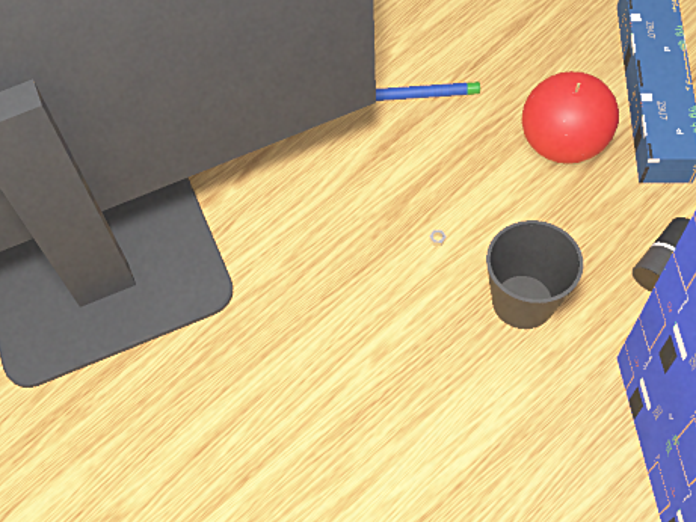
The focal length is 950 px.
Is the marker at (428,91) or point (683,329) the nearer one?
point (683,329)
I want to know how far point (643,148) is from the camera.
about 87.8 cm
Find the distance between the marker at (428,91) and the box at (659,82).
about 20.6 cm
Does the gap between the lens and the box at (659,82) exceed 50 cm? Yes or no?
yes
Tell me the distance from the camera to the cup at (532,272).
about 84.5 cm
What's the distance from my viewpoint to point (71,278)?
about 80.2 cm
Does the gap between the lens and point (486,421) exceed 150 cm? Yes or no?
no
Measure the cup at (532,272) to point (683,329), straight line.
about 20.2 cm
